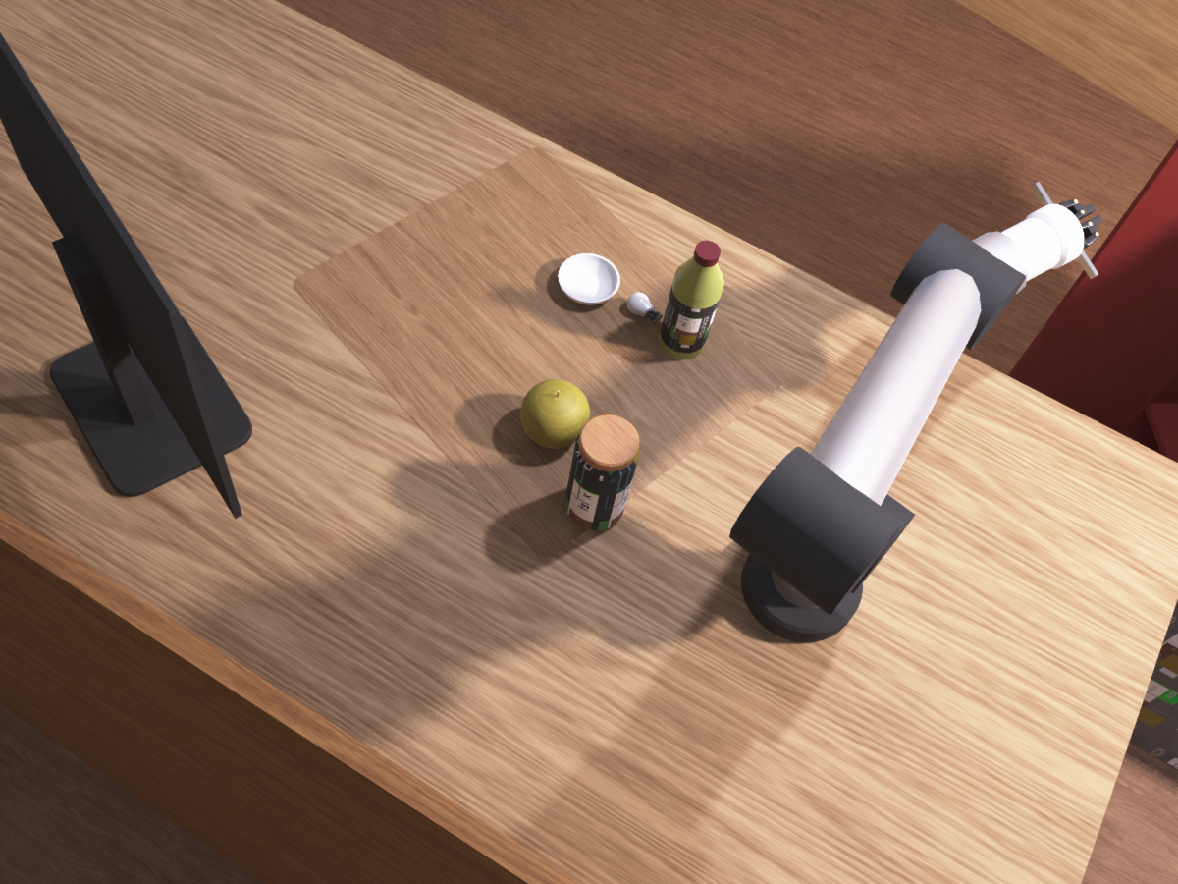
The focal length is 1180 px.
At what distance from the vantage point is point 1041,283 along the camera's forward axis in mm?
2895

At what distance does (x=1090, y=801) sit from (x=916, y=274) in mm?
606

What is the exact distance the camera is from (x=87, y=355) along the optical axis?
1424mm

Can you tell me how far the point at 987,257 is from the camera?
1.336m

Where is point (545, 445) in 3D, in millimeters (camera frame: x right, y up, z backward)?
(-52, -4, -1403)

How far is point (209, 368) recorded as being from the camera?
56.36 inches

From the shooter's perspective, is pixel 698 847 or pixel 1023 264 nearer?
pixel 698 847

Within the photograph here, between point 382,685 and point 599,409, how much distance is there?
434 millimetres

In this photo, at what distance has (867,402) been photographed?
113.4 cm

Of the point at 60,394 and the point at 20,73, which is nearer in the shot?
the point at 20,73

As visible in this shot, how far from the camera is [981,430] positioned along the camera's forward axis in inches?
59.73

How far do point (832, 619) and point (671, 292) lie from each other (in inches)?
17.17

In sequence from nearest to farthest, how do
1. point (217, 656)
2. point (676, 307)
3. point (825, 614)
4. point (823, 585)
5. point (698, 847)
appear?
point (217, 656), point (823, 585), point (698, 847), point (825, 614), point (676, 307)

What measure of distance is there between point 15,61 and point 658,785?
91.5cm

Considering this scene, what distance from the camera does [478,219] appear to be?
63.40 inches

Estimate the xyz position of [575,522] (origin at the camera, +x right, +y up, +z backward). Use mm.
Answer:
(-15, -93, -1377)

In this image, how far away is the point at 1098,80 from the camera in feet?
10.787
